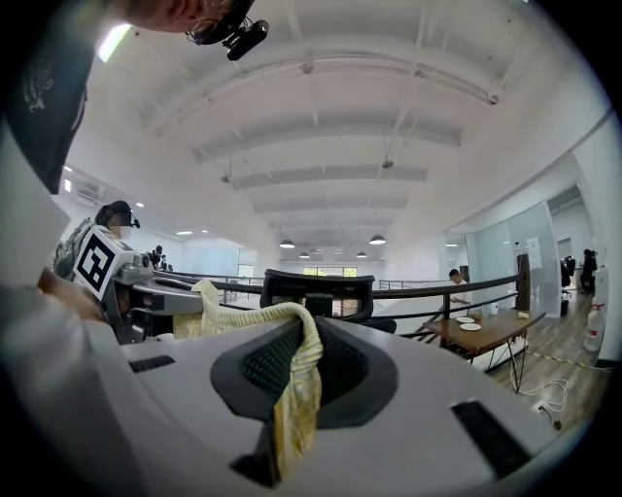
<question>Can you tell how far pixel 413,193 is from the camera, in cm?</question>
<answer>~409.2 cm</answer>
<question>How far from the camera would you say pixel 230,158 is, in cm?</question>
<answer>~272.3 cm</answer>
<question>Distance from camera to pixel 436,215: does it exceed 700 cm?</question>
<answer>nope</answer>
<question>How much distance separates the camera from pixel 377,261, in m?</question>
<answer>~7.706 m</answer>
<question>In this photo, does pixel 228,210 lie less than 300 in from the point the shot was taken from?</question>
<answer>yep</answer>
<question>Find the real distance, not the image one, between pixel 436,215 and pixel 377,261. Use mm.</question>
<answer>~4896 mm</answer>
